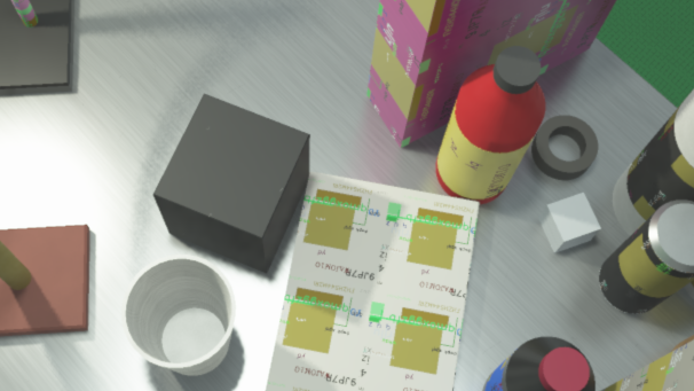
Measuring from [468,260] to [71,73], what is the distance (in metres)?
0.38

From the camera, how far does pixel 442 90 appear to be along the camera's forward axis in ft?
2.54

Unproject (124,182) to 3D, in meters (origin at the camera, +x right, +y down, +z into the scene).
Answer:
(-0.188, -0.011, 0.828)

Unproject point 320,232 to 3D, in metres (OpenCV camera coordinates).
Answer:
(-0.022, 0.030, 0.804)

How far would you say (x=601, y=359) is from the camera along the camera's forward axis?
794mm

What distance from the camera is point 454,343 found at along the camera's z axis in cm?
77.9

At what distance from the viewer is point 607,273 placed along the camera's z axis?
0.79 meters

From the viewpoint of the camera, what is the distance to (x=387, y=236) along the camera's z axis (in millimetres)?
806

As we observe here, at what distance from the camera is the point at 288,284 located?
78.9 cm

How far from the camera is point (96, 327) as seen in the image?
786mm

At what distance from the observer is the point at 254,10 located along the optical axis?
0.89 metres

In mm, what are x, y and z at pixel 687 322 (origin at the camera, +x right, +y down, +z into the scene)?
(275, 102, 808)

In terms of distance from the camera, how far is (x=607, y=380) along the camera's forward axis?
0.79 m
